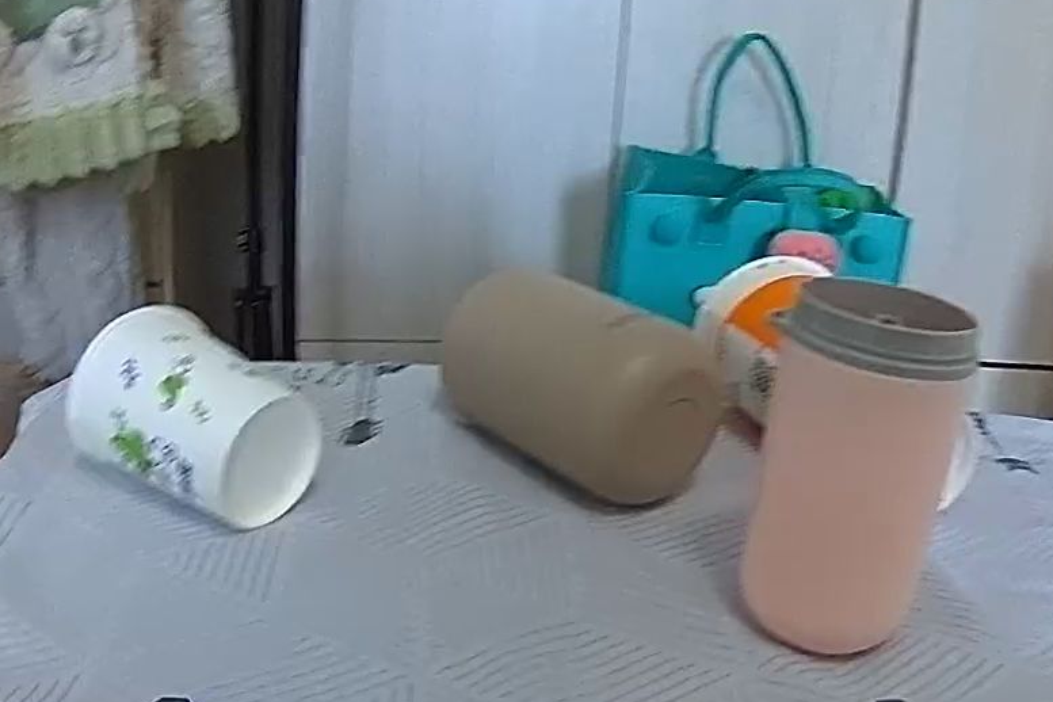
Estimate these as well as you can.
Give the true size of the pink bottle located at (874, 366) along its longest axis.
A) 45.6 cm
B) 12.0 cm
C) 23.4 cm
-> B
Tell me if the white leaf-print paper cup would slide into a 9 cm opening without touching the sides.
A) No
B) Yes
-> B
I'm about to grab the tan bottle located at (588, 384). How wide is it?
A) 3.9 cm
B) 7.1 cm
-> B
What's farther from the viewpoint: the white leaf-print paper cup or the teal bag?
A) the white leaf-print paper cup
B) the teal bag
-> B
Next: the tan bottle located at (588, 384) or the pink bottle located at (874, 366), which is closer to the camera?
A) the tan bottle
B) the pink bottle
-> B
